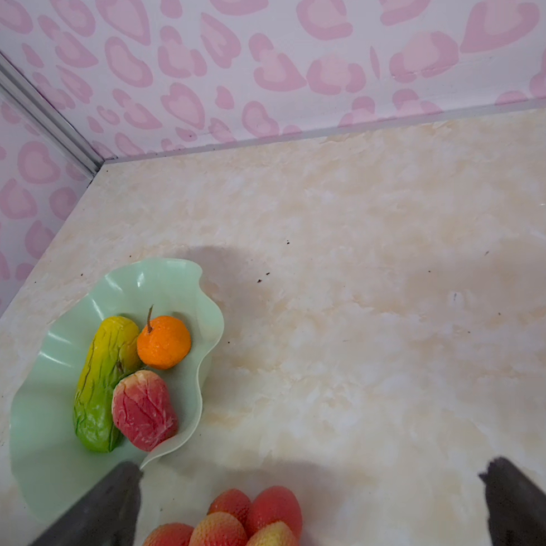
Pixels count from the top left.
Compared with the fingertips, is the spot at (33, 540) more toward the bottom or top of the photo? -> The spot at (33, 540) is closer to the bottom edge than the fingertips.
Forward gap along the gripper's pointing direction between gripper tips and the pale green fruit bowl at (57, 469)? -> About 16 centimetres along the axis.
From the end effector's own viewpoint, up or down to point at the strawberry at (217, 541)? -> Down, as the camera sees it.
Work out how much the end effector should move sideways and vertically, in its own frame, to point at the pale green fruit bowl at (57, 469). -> Move 22 centimetres left and 21 centimetres down.
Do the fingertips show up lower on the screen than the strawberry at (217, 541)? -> No.
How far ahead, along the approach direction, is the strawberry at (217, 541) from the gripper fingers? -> The strawberry at (217, 541) is 7 centimetres ahead.
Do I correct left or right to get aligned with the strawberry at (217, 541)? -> Left, that's it.
